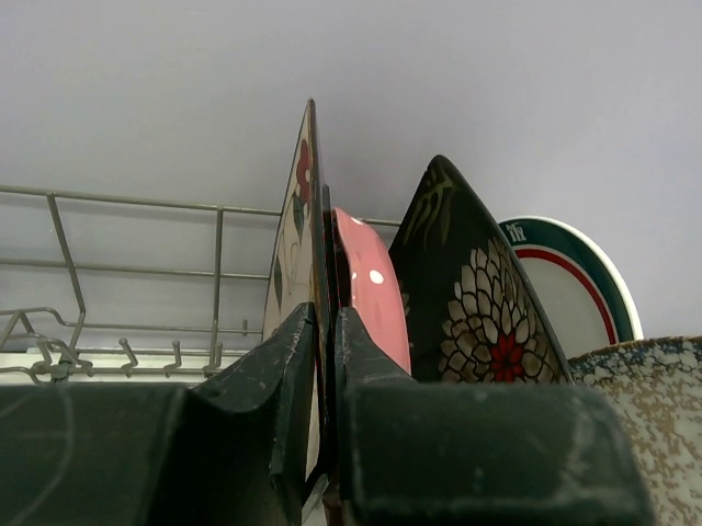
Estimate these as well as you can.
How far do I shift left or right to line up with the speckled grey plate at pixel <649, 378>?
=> right 139 mm
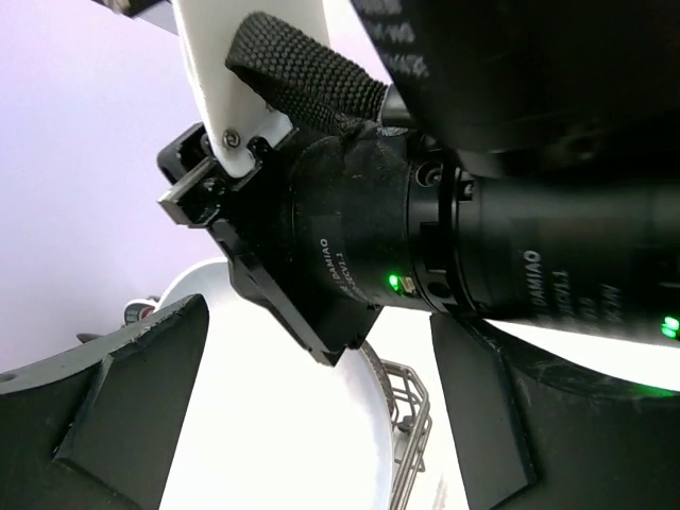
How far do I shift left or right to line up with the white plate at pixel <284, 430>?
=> left 25 mm
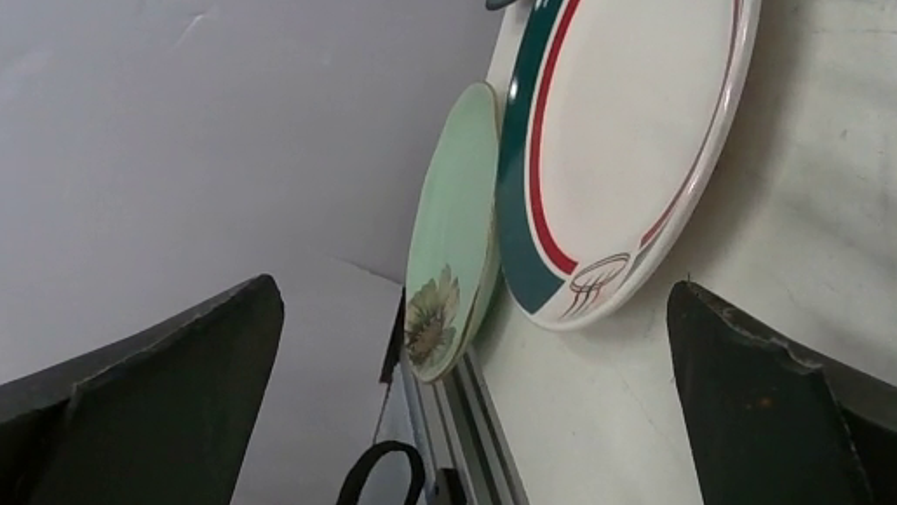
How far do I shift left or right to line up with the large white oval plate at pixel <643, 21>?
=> right 62 mm
